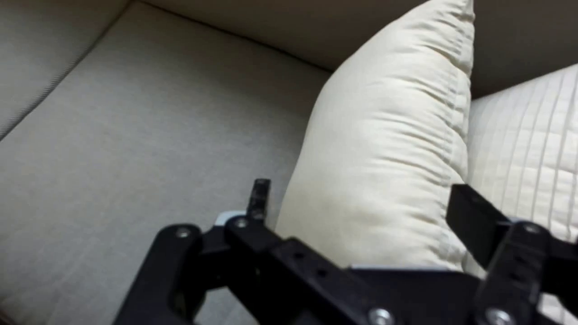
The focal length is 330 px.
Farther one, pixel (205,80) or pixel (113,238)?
That's pixel (205,80).
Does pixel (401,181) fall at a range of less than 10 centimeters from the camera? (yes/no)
No
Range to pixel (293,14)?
I'd say 54.5 centimeters.
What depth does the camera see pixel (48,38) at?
Roughly 73.7 centimeters.
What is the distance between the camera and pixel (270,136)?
About 58.5 centimeters from the camera.
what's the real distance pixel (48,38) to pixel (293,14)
57.8 centimeters or so.
